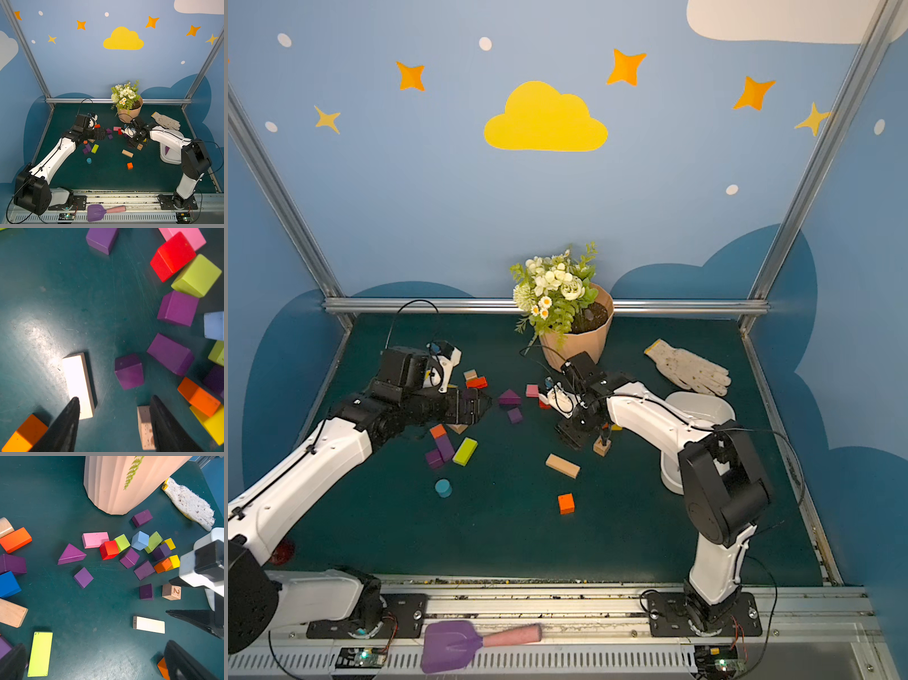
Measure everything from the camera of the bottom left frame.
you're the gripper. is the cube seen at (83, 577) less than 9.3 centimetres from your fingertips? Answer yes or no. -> No.
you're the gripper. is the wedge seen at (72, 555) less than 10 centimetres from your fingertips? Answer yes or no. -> No.
